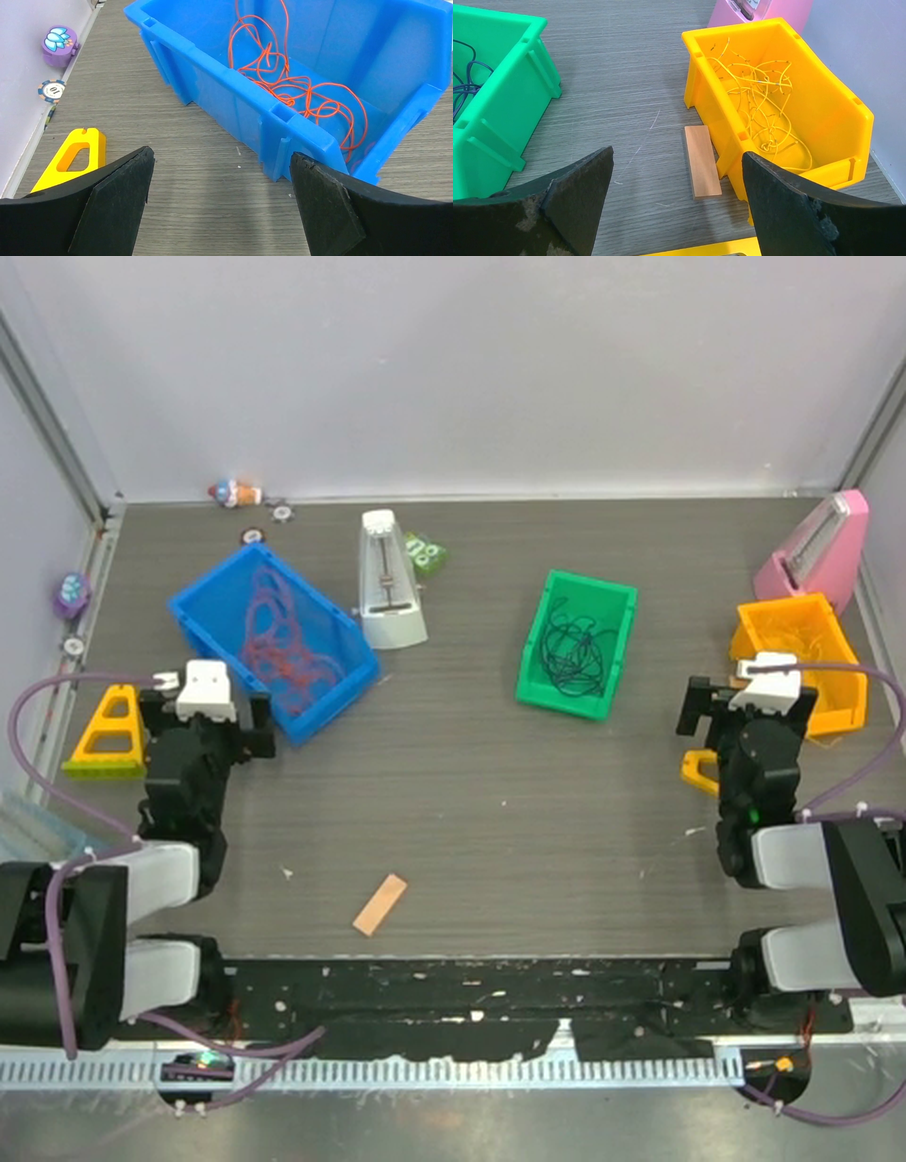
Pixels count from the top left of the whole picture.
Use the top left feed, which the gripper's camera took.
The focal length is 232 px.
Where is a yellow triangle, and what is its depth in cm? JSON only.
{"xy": [75, 154], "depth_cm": 26.0}
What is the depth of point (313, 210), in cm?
11.1
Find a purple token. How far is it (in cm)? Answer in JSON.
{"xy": [60, 45], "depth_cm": 35.9}
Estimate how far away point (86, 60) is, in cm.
34.4
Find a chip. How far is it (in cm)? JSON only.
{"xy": [53, 91], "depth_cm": 33.1}
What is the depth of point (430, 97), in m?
0.17
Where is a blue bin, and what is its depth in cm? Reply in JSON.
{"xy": [224, 101], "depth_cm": 19.0}
